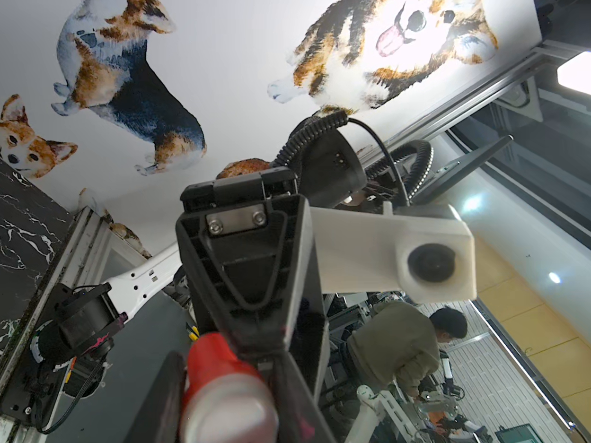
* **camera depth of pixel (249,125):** 62.1 cm.
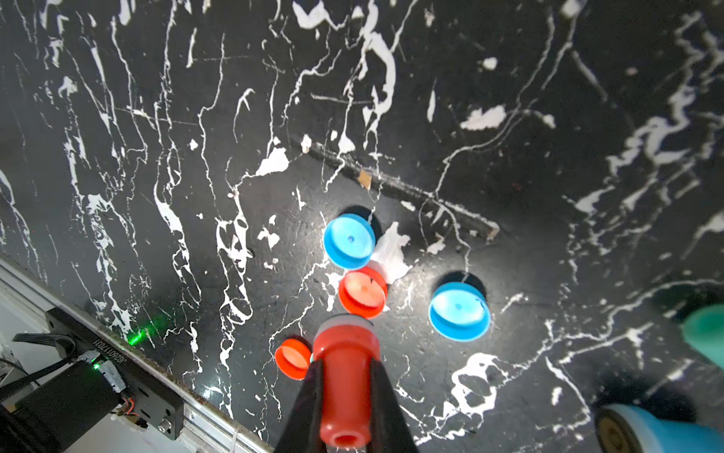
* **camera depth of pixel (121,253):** 21.3 cm.
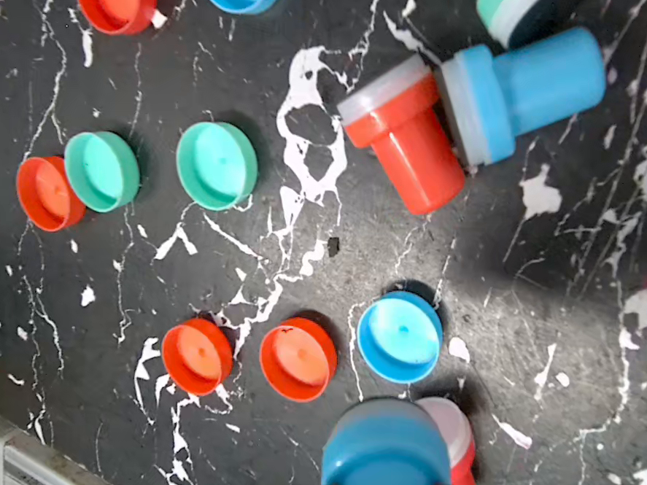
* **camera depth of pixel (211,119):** 16.9 cm.
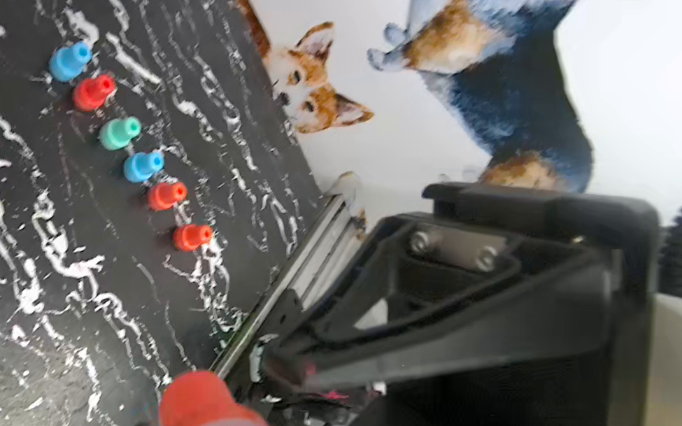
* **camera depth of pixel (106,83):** 38.4 cm.
